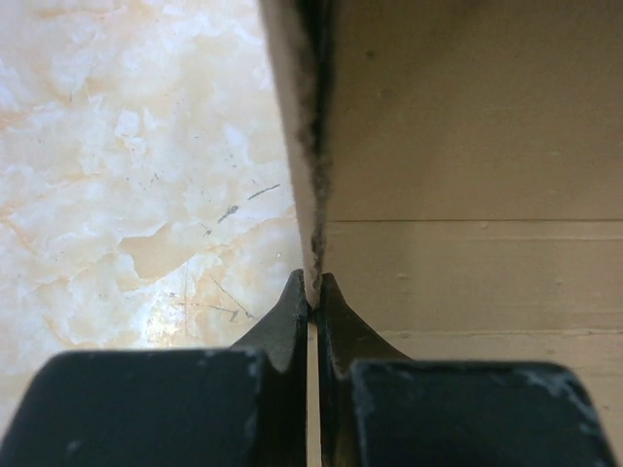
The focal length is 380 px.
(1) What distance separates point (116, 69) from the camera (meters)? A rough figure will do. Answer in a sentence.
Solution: From the lens, point (116, 69) is about 0.23 meters away.
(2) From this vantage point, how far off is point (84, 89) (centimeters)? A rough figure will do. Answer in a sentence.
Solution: In this image, the depth of point (84, 89) is roughly 23 centimeters.
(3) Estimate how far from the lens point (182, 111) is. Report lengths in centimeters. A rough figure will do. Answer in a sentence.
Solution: In this image, the depth of point (182, 111) is roughly 22 centimeters.
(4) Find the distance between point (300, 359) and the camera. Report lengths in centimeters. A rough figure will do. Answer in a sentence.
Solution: Point (300, 359) is at a depth of 7 centimeters.
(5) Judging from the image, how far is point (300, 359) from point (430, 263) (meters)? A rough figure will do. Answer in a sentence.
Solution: A string stretched from point (300, 359) to point (430, 263) would measure 0.15 meters.
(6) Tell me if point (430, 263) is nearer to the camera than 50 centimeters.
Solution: yep
